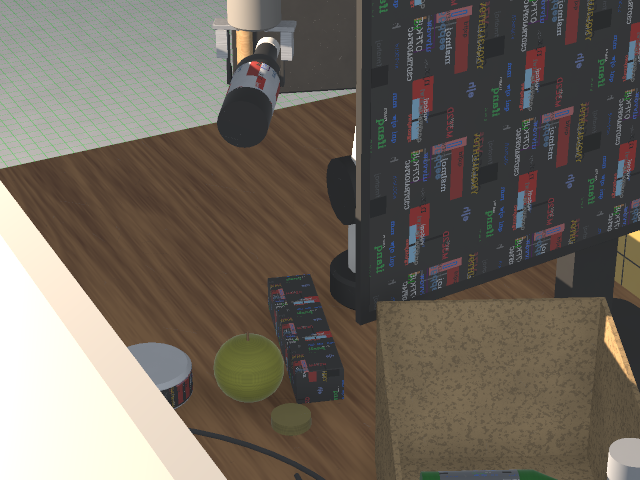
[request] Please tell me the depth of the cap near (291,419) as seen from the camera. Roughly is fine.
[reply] Roughly 1.5m.
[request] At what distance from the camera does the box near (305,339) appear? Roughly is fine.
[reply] Looks like 1.6m.
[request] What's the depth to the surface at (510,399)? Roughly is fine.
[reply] Its depth is about 1.4m.
